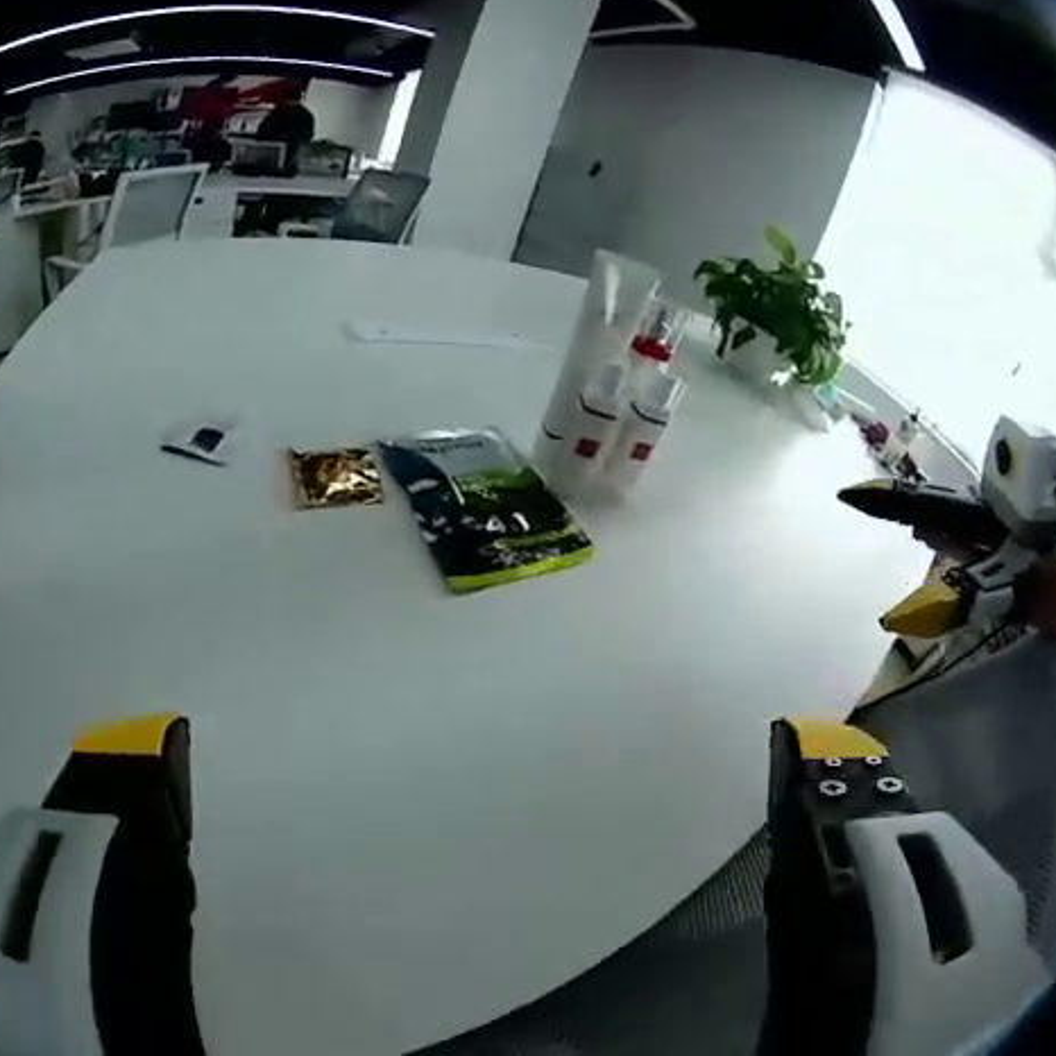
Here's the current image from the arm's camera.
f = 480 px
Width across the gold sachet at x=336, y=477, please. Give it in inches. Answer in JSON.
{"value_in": 2.4}

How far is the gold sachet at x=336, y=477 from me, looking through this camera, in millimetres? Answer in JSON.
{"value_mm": 326}

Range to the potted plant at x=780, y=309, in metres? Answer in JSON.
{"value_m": 0.805}

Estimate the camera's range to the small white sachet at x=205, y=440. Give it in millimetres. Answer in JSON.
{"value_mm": 314}

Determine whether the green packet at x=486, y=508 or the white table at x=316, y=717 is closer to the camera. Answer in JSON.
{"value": "white table"}

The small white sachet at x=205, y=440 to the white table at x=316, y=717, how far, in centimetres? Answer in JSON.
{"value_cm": 23.0}

